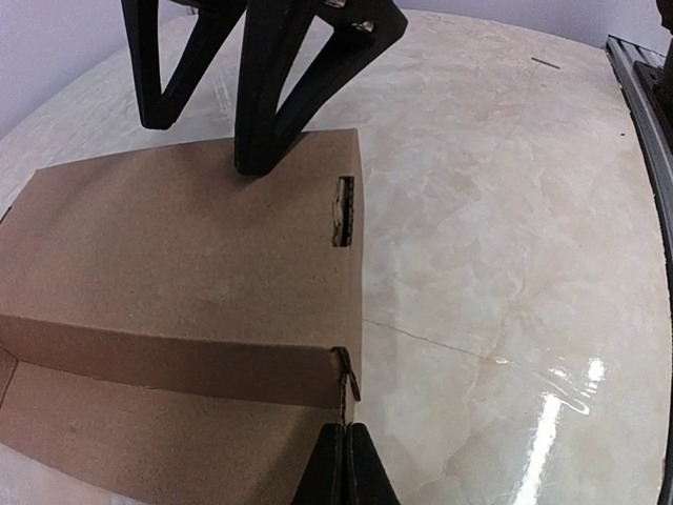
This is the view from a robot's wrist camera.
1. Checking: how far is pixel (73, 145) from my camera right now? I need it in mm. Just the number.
283
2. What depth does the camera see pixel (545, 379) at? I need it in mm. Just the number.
120
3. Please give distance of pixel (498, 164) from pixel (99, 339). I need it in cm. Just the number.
20.9
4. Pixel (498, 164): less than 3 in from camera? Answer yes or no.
No.
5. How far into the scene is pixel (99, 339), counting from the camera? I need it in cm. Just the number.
9.9
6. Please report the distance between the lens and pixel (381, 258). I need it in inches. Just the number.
6.4
